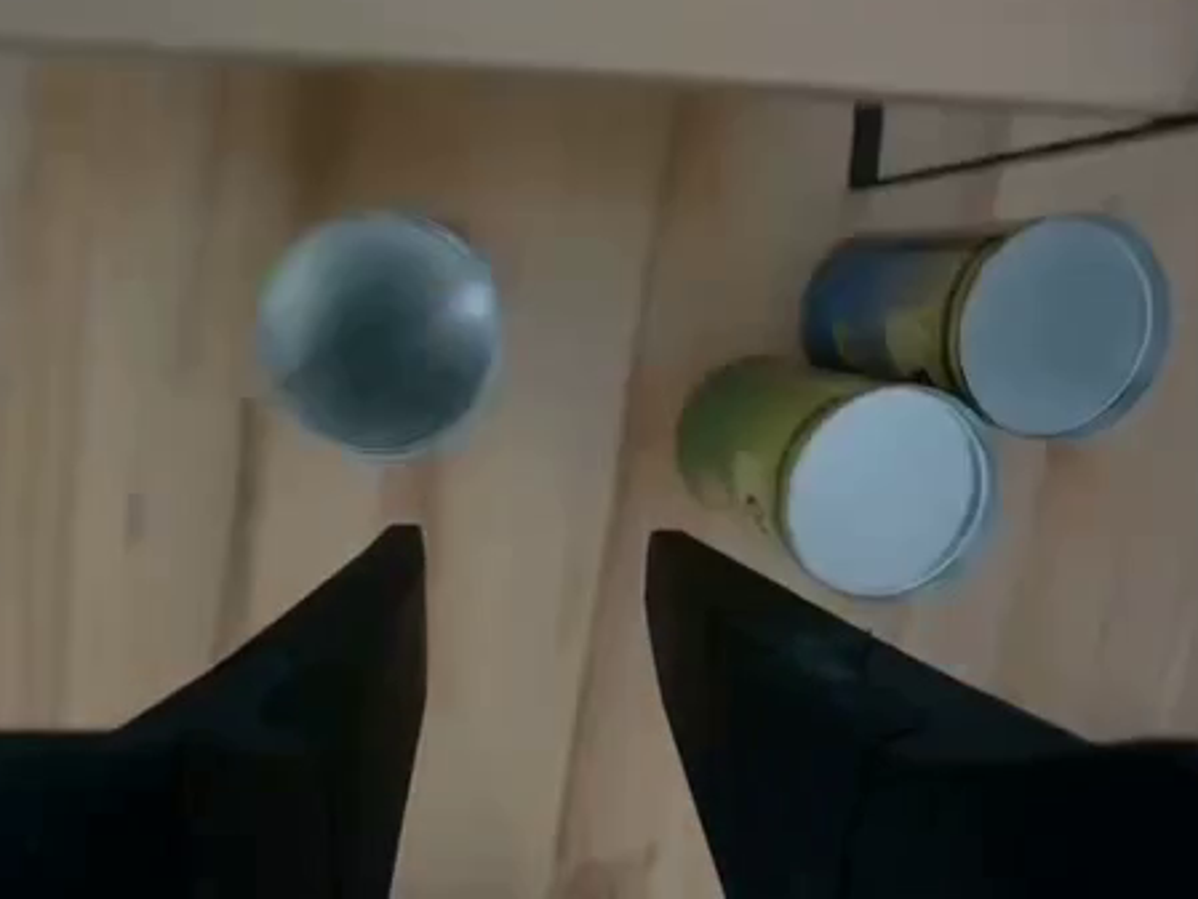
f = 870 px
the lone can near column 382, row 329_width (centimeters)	6.6
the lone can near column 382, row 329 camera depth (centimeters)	23.6
